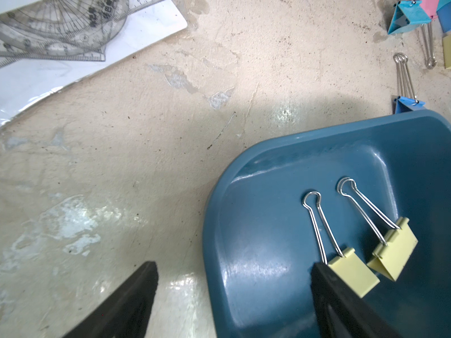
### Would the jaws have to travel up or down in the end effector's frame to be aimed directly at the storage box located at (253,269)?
down

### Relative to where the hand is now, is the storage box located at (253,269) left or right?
right

